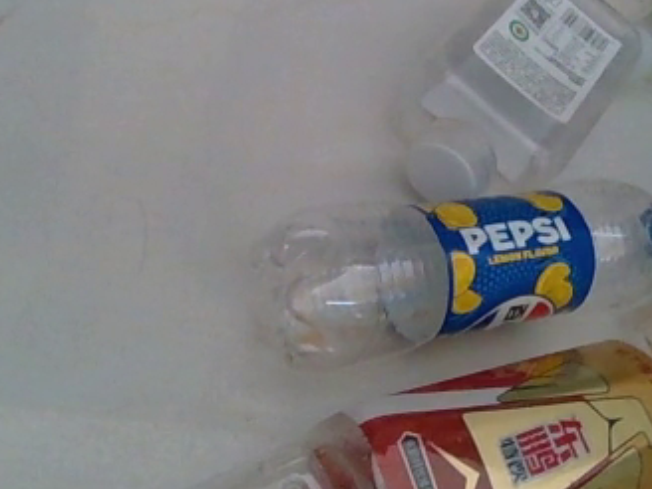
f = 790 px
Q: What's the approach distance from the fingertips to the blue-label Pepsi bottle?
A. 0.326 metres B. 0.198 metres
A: B
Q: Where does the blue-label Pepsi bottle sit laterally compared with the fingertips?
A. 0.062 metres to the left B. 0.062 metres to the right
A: B
